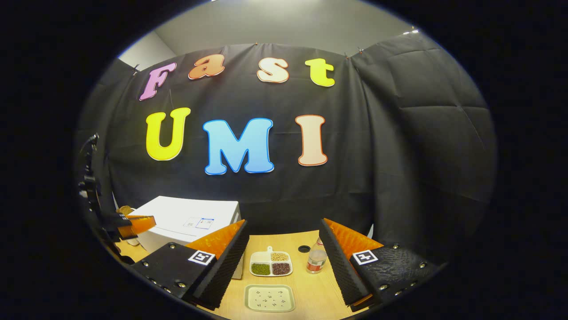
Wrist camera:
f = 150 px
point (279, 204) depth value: 703 millimetres.
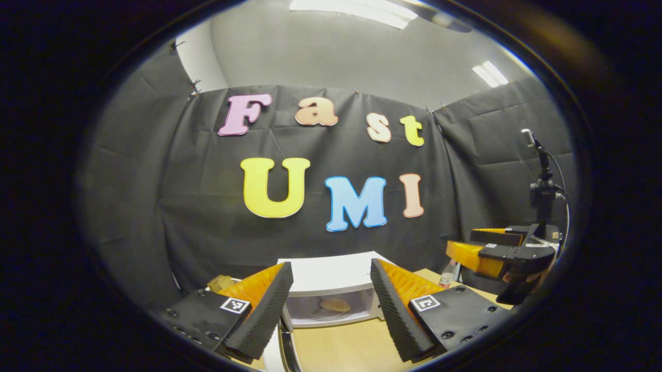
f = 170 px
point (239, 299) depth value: 67 millimetres.
